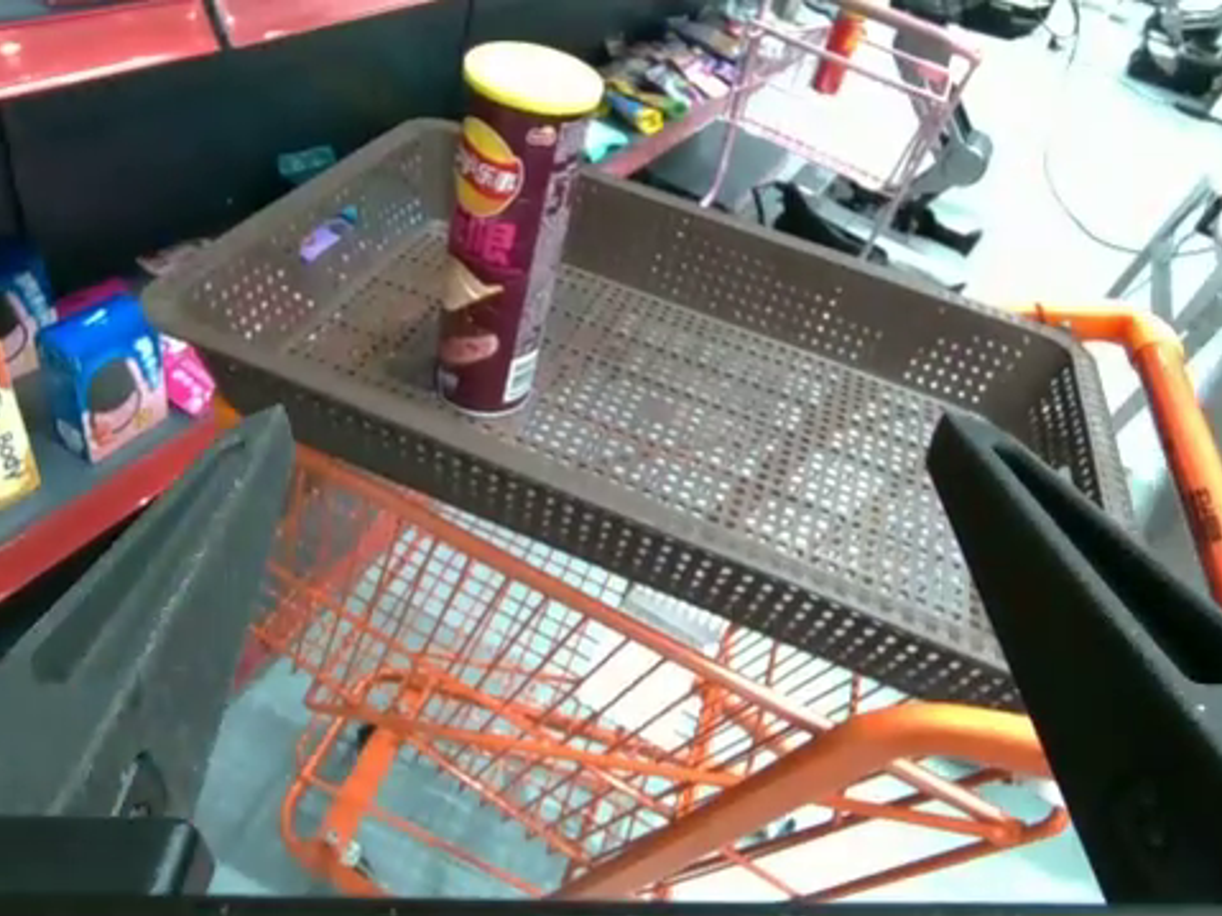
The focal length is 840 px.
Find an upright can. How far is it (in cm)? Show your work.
Position in the image: (508, 230)
Edges: (449, 224), (563, 235)
Apparent span = √((563 - 449)² + (235 - 224)²) = 115 px
True span ≈ 6.3 cm
Depth = focal length × true span / apparent span = 840 × 6.3 / 115 = 46.0 cm
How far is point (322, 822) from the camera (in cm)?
91.7
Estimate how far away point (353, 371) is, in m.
0.543
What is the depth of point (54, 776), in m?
0.067
